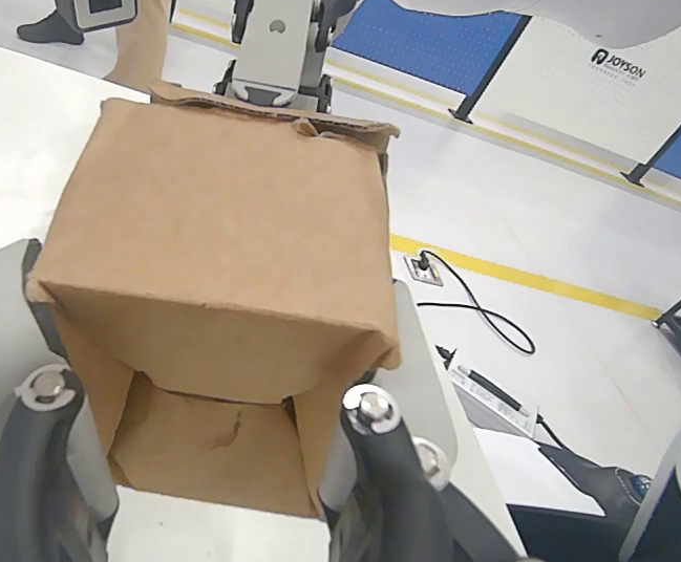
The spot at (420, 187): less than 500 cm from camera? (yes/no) yes
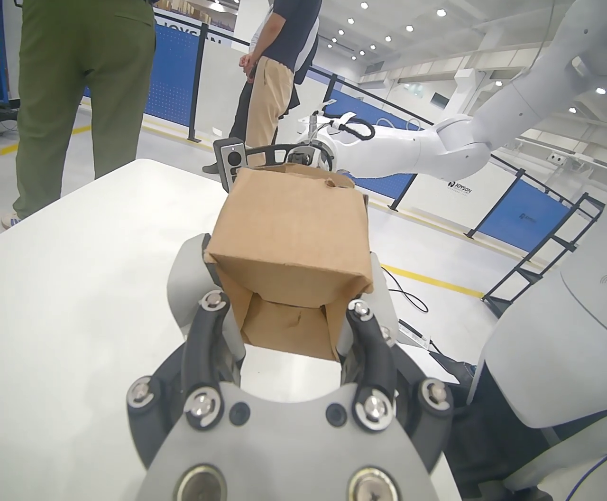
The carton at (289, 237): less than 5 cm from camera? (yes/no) no
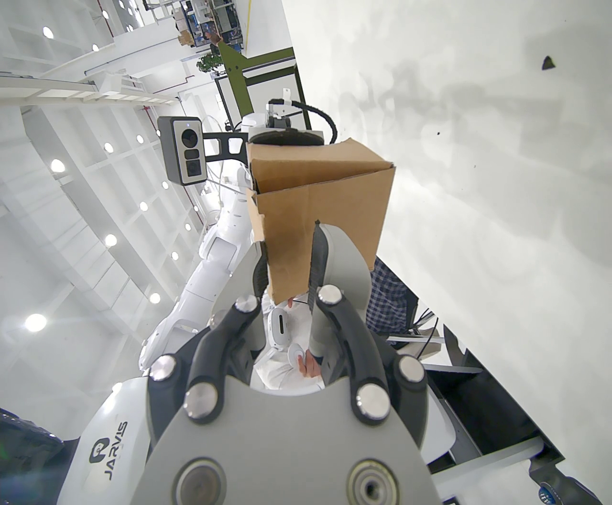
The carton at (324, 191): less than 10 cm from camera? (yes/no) no
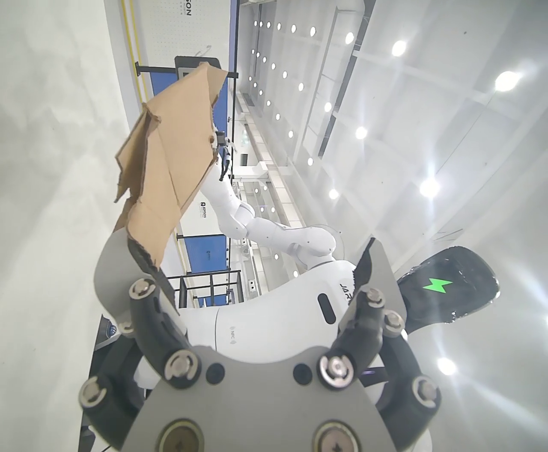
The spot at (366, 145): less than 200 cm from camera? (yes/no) no
